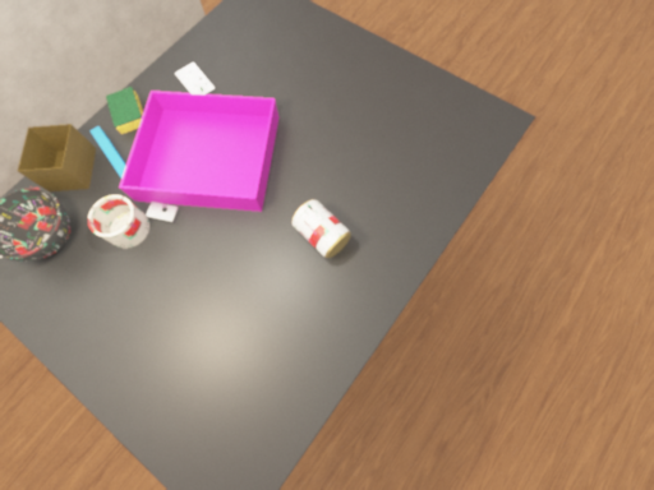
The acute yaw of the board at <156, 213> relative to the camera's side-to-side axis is 13 degrees.
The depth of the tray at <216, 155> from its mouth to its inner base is 6.1cm.
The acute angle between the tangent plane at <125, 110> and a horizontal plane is 0 degrees.
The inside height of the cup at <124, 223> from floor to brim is 7.1cm.
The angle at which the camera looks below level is 70 degrees.
